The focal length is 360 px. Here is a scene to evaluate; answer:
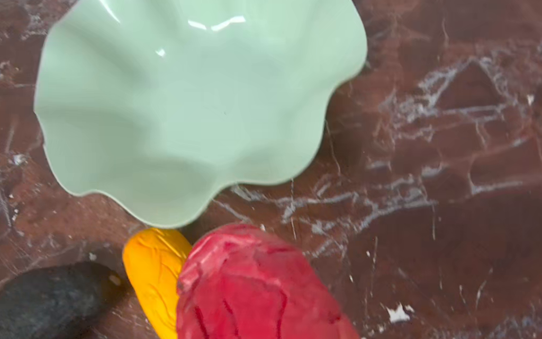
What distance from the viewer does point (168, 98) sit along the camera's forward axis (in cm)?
30.3

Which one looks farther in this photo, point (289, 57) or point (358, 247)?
point (289, 57)

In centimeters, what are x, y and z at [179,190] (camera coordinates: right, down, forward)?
(-5.9, 1.4, 23.3)

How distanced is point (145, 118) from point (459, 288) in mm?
255

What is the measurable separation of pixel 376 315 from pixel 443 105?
0.147m

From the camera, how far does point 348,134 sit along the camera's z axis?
0.870 ft

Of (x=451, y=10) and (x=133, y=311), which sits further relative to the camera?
(x=451, y=10)

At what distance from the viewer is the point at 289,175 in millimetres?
197

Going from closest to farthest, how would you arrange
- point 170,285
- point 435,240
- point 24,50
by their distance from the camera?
point 170,285 → point 435,240 → point 24,50

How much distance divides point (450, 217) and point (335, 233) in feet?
0.242

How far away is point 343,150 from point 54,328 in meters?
0.214

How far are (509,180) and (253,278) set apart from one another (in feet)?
0.709

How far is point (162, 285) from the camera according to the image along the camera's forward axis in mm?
205

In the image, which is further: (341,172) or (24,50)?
(24,50)

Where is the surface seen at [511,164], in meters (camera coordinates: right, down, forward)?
(0.157, -0.003, 0.235)

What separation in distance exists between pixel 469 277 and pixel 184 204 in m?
0.176

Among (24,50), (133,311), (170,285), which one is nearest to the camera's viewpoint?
(170,285)

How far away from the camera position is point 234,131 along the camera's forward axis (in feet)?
0.914

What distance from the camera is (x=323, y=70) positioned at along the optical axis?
240 millimetres

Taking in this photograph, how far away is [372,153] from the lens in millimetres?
255

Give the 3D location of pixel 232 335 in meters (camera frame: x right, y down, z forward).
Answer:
(-0.008, 0.033, 0.074)

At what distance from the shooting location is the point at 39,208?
0.295m

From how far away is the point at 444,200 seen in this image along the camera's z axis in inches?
9.21
